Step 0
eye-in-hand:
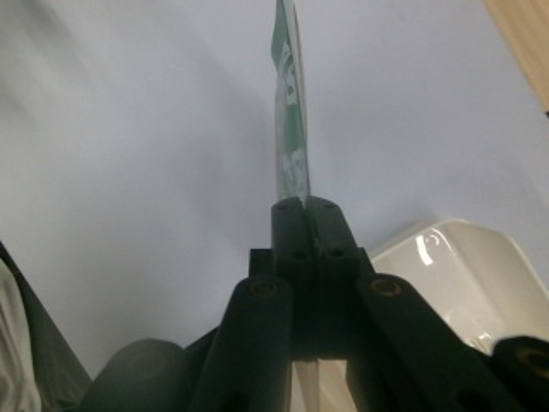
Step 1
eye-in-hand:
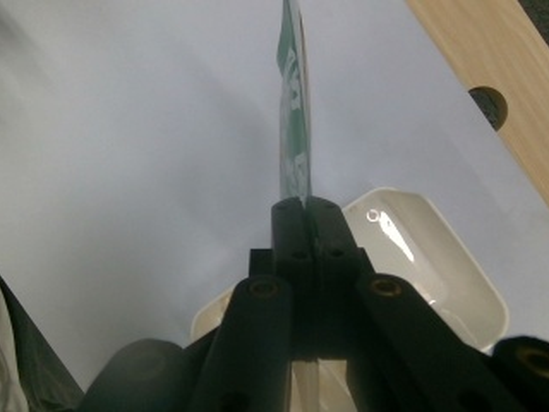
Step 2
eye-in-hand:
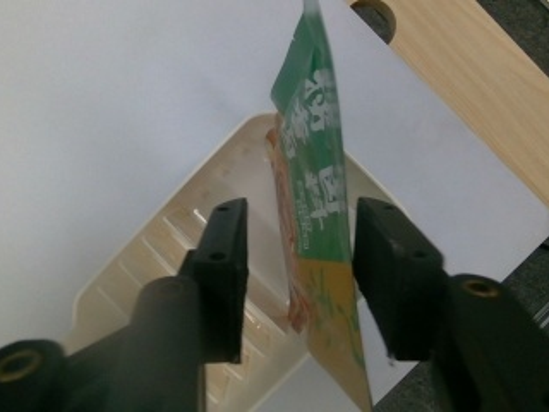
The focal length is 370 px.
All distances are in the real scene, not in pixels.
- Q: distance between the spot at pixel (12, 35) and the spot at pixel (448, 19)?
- 39.3 centimetres
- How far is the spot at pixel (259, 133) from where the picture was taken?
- 32.3 centimetres
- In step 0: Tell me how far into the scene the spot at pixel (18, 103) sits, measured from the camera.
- 35.5 centimetres
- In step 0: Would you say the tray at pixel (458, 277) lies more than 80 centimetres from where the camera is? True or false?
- False
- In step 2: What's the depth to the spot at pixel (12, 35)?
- 32.1 centimetres
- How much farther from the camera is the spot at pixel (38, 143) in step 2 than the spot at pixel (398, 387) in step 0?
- 27.1 centimetres
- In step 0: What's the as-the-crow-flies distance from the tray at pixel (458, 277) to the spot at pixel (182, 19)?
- 34.5 centimetres
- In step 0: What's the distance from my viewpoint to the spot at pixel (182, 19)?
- 33.5 centimetres
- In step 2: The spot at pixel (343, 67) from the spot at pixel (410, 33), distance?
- 8.0 centimetres
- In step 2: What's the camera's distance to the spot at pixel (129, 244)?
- 29.3 centimetres
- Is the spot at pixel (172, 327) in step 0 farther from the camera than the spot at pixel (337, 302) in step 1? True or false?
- True
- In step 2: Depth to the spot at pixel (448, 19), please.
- 34.7 centimetres
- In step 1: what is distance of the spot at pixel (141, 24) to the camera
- 36.8 centimetres
